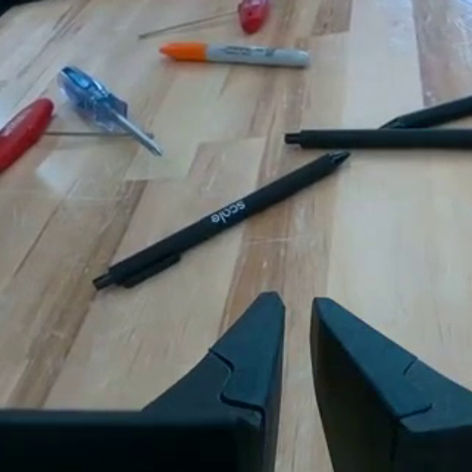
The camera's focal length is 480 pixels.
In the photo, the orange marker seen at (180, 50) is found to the left of the gripper.
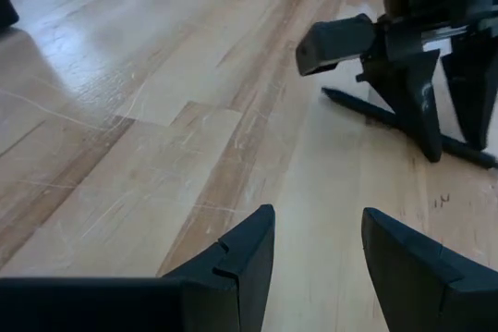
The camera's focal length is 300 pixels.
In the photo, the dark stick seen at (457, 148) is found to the right of the gripper.
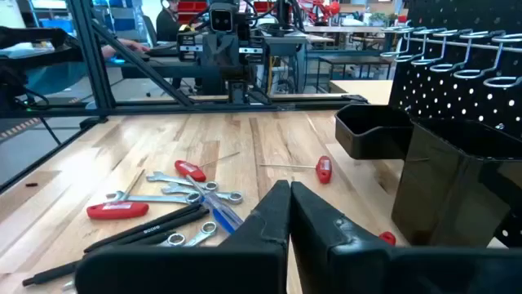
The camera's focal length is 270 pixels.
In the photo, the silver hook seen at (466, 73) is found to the right of the gripper.
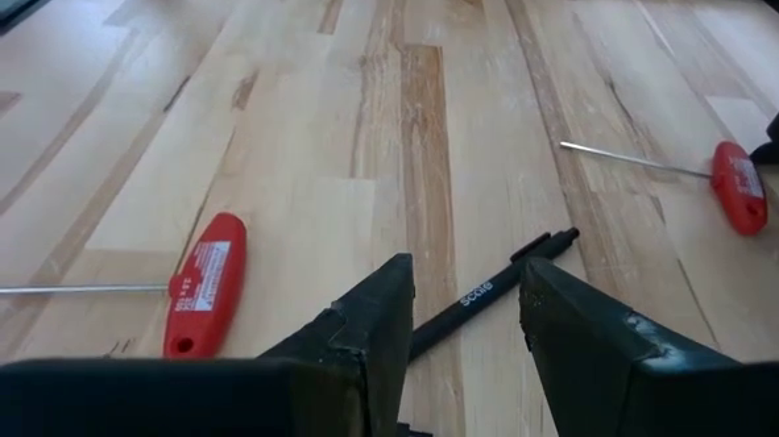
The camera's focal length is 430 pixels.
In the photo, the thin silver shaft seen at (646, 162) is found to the right of the gripper.
